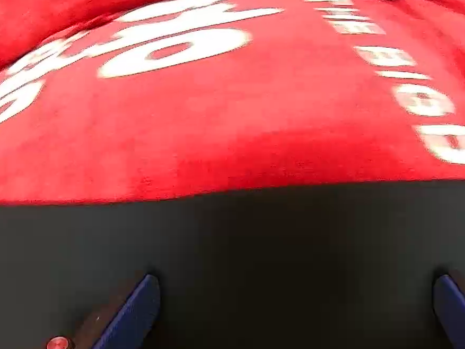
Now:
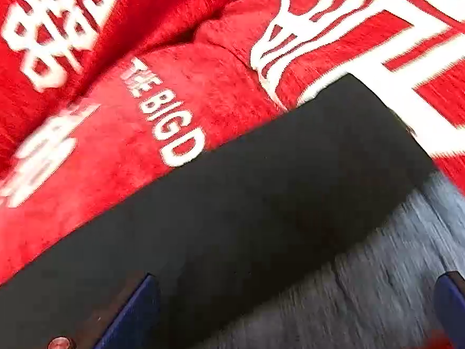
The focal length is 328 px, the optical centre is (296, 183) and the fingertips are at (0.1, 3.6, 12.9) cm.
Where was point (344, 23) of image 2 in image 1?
out of view
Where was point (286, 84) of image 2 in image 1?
out of view
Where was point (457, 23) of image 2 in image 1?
out of view
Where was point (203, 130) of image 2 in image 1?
out of view
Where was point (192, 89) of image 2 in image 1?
[434, 69]
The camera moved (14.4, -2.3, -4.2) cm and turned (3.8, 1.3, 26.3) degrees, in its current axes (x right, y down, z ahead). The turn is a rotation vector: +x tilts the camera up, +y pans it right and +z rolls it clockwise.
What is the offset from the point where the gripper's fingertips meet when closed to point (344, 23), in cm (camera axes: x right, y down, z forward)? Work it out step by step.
Match in image 1: out of view, so can't triangulate
Depth by eye ≈ 24.7 cm
Right of the camera ≈ 3.9 cm
Down from the camera ≈ -13.3 cm
Offset = (right, down, depth) - fingertips = (3.9, -13.3, 24.7) - (0.1, 3.6, 12.9) = (3.8, -16.9, 11.8) cm
Between the fingers? no
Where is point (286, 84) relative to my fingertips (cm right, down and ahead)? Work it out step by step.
Match in image 1: out of view, so can't triangulate
Depth by eye ≈ 23.3 cm
Right of the camera ≈ -0.8 cm
Down from the camera ≈ -7.2 cm
Offset = (right, down, depth) - fingertips = (-0.8, -7.2, 23.3) - (0.1, 3.6, 12.9) = (-0.9, -10.8, 10.4) cm
Between the fingers? no
